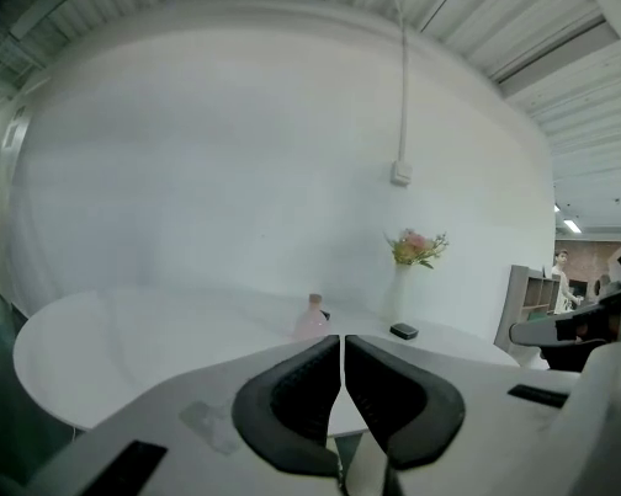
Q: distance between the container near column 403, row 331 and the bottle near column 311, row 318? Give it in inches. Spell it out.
ten inches
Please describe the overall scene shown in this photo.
The photo shows an indoor space with a white table against a large, plain white wall, seen from behind a black two-fingered gripper. A pink bottle, a vase of flowers and a small dark object stand on the table. Shelving and a person or figure in white are visible in the background on the right.
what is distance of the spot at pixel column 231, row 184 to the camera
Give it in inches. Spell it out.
twenty-six inches
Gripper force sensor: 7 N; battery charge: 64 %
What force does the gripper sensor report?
7 N.
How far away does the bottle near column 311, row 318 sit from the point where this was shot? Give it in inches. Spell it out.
sixteen inches
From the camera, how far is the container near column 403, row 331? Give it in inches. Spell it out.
seventeen inches
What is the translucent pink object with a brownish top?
A bottle.
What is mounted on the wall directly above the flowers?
A small white box, possibly an electrical outlet or switch.
